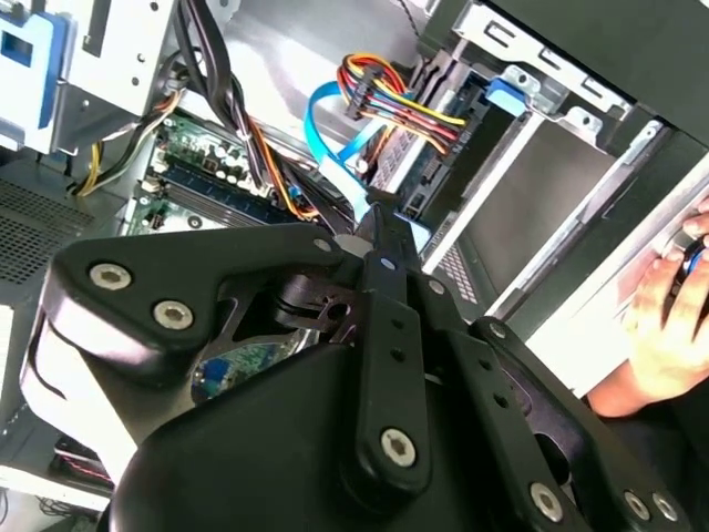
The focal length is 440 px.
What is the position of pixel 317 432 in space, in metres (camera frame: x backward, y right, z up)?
(-0.069, -0.006, -0.027)

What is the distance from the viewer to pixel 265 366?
44.1 centimetres

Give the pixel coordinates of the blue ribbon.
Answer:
[314, 128]

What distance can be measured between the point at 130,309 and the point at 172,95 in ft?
0.914

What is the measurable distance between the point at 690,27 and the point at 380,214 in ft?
0.440

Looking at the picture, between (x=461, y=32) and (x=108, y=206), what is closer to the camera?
(x=461, y=32)

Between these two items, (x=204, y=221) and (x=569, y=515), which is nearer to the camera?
(x=569, y=515)

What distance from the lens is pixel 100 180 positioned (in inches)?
13.49

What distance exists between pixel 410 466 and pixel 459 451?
0.066 ft

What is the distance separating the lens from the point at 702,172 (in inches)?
14.54

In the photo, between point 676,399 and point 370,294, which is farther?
point 676,399

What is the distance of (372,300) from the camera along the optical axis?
0.313 ft

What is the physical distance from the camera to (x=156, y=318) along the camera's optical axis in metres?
0.068

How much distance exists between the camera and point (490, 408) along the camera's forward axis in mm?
81

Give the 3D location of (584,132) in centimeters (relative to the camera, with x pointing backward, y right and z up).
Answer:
(-19.6, 10.4, 5.9)

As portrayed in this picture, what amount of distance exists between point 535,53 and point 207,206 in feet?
0.861

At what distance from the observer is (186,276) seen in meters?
0.079

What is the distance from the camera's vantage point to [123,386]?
2.66 inches
